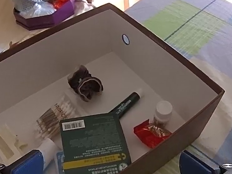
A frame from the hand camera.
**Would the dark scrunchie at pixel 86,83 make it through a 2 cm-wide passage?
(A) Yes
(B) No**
(B)

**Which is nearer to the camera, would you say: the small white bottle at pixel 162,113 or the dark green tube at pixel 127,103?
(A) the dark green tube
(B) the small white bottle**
(B)

